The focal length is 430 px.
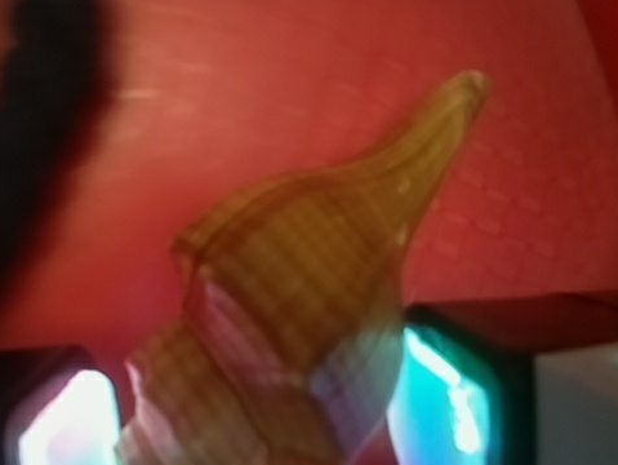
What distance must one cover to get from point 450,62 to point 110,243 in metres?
0.077

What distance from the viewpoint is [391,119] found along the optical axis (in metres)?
0.087

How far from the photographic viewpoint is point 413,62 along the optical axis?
8.8 cm

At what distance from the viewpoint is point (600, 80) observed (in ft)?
0.337

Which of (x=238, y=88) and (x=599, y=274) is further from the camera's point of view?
(x=599, y=274)

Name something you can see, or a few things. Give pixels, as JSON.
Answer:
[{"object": "shell", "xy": [296, 319]}]

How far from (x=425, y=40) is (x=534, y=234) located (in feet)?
0.164

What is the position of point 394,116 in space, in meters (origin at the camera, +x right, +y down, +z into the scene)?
(0.017, -0.023, 0.088)

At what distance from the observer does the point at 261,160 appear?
0.080 m

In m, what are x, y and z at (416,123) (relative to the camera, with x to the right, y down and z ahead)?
(0.022, -0.022, 0.088)

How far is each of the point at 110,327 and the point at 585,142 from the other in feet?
0.369

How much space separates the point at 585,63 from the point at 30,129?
120 millimetres

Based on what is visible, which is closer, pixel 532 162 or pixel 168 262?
pixel 168 262

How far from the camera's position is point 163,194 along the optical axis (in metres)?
0.075

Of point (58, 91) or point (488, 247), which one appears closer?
point (58, 91)

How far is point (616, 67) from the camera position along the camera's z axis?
100 millimetres

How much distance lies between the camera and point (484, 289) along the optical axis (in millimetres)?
99

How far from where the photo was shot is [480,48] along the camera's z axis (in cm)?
9.3
